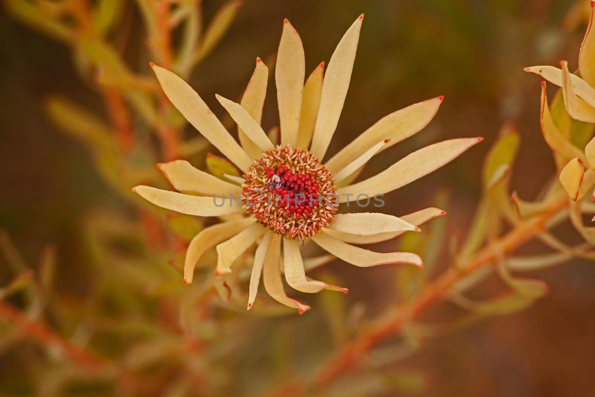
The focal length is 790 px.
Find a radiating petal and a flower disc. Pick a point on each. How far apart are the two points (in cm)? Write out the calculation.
Radiating petal: pixel (335, 89), depth ≈ 11.8 cm
Flower disc: pixel (290, 192), depth ≈ 12.4 cm
Difference across the image ≈ 1.7 cm
Depth difference = 12.4 - 11.8 = 0.6 cm
Total distance = √(difference across the image² + depth difference²) = √(1.7² + 0.6²) = 1.8 cm
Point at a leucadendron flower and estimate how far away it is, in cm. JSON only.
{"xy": [297, 172], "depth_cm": 12.2}
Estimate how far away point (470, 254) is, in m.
0.147
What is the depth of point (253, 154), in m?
0.125
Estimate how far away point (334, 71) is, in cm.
11.7
